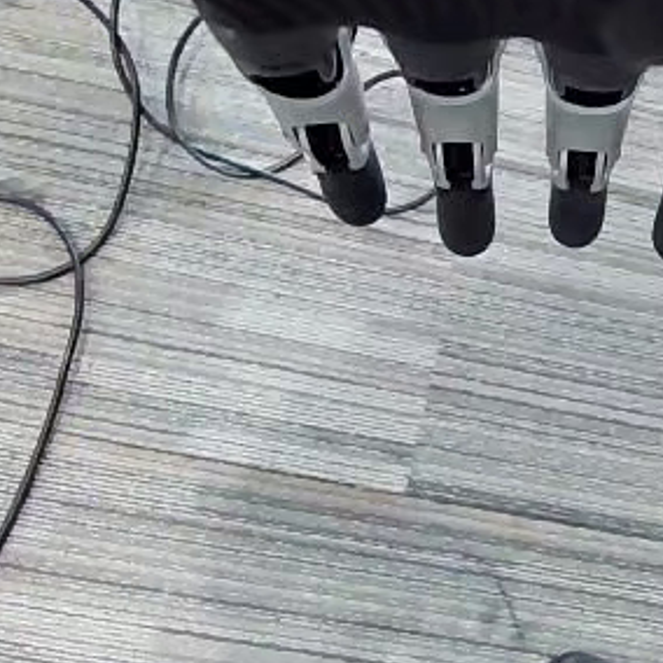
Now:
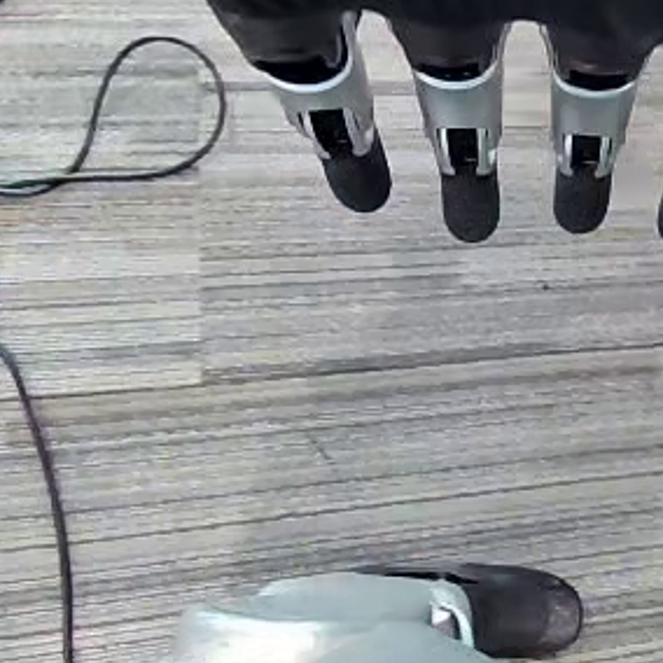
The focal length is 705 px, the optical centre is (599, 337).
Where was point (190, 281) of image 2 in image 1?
[421, 374]
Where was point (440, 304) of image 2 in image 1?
out of view
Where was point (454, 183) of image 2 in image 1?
moved
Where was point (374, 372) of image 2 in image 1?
[586, 530]
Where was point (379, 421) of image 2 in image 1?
[578, 589]
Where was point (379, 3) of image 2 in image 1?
on the gripper
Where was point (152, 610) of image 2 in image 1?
out of view
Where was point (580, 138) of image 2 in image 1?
moved
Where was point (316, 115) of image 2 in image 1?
on the gripper
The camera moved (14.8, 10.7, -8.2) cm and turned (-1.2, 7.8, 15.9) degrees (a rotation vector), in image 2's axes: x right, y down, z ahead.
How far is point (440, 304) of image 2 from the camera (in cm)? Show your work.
Same point in image 1: out of view, so can't triangulate
Depth by eye ≈ 62.3 cm
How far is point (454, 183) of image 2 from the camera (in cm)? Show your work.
Same point in image 1: it moved, so can't triangulate
Depth by eye ≈ 17.1 cm
